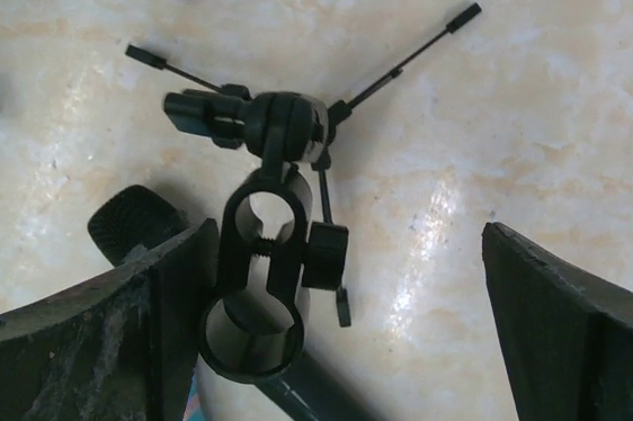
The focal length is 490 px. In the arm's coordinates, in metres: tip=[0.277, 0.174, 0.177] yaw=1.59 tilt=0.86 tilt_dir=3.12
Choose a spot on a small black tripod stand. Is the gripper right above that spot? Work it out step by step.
Small black tripod stand: at (281, 123)
Where the gripper would land: (343, 193)
Offset right in the picture ≈ -0.021 m
Offset up in the picture ≈ 0.032 m
Picture right, in the arm's axes = (cos(yaw), sin(yaw)) = (cos(1.59), sin(1.59)) = (-0.019, 1.000)
Picture up, in the arm's axes = (-sin(yaw), cos(yaw)) = (-1.000, -0.019)
Move = offset right · picture right + offset up · picture up = -0.021 · (-0.019, 1.000) + 0.032 · (-1.000, -0.019) = (-0.032, -0.022) m
Target = tip + move = (0.277, 0.174) + (-0.032, -0.022) = (0.245, 0.152) m
Distance to move = √((-0.032)² + (-0.022)²) = 0.039 m
Lined up (within 0.02 m)? 0.039 ≥ 0.02, so no
